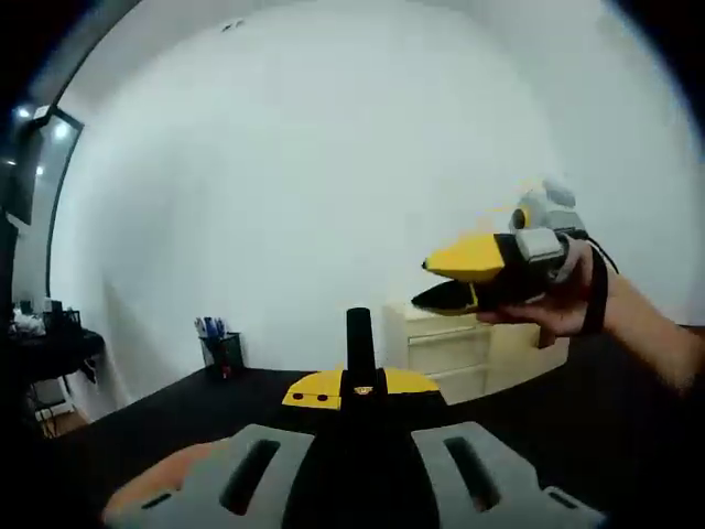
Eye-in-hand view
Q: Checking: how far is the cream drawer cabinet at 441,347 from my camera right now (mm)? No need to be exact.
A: 295
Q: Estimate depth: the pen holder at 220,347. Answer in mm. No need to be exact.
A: 409
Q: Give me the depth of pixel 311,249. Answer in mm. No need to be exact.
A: 515
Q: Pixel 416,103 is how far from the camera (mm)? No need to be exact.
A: 549
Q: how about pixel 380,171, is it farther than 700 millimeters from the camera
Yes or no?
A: No.
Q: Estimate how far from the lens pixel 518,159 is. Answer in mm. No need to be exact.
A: 541
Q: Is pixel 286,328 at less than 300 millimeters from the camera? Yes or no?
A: No.
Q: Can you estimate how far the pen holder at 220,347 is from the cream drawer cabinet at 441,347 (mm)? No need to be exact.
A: 424
